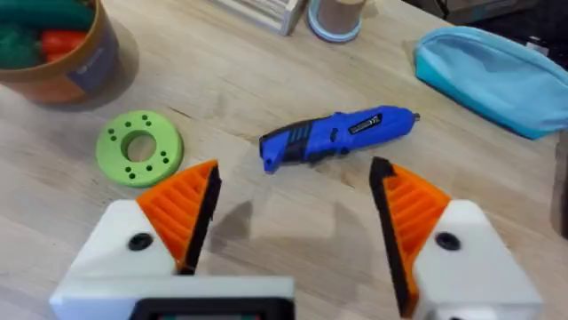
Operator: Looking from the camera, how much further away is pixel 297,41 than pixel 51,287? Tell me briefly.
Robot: Just about 0.129m.
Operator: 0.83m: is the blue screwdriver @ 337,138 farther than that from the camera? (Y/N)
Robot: N
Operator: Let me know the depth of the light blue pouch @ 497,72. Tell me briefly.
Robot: 0.423m or so.
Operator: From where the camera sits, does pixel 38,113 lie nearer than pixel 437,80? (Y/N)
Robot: Y
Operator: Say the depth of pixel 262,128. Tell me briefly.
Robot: About 0.413m.
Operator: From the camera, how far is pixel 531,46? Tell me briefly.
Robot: It's about 1.719m away.
